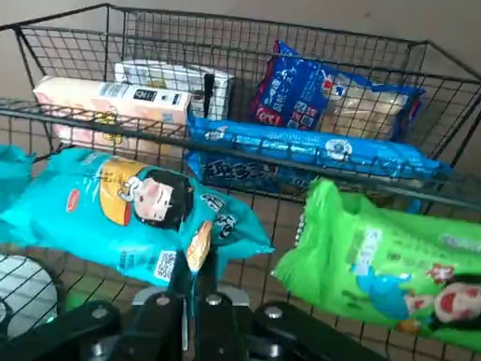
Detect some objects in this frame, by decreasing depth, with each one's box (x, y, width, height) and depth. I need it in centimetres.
white tissue package: [115, 60, 118, 60], 46.1 cm
blue snack package: [251, 40, 174, 101], 44.4 cm
pink tissue package: [34, 76, 156, 82], 33.7 cm
blue snack package: [186, 115, 261, 78], 30.1 cm
blue snack package: [2, 147, 270, 138], 15.3 cm

